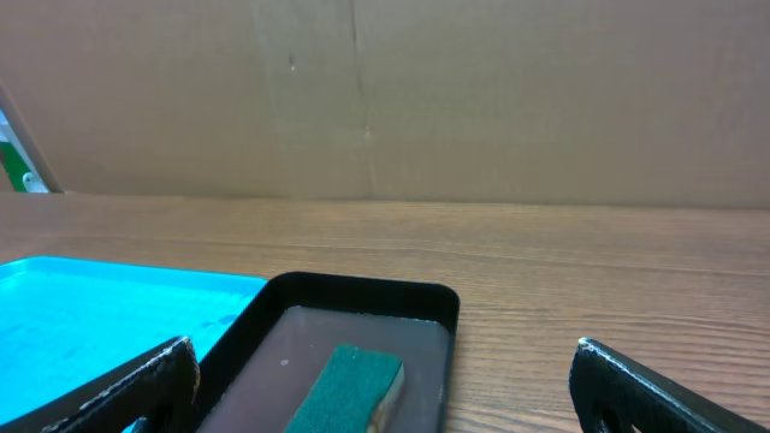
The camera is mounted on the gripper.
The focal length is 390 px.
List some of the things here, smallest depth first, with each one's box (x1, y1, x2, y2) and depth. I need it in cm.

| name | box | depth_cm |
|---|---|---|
| green sponge | [284, 345, 404, 433] | 27.1 |
| black tray | [194, 272, 460, 432] | 31.5 |
| blue tray | [0, 256, 266, 425] | 40.7 |
| cardboard panel | [356, 0, 770, 206] | 52.9 |
| cardboard panel | [0, 0, 286, 196] | 68.9 |

